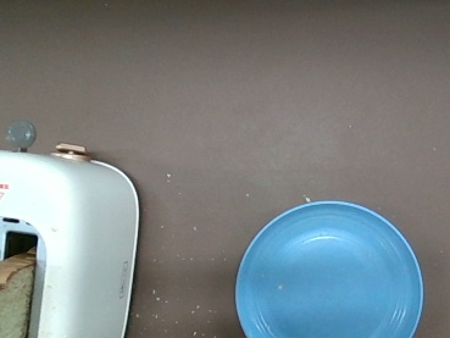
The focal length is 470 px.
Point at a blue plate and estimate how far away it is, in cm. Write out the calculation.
Pixel: (329, 284)
Edges: (235, 293), (422, 293)
Apparent span = 422 − 235 = 187 px
Physical span ≈ 19.8 cm
Distance = focal length × physical span / apparent span = 470 × 19.8 / 187 = 49.8 cm
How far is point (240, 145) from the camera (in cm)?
52.0
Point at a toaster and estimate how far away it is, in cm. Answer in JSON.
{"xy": [64, 205], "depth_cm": 36.4}
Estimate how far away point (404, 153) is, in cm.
52.1
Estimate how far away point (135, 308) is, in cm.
52.6
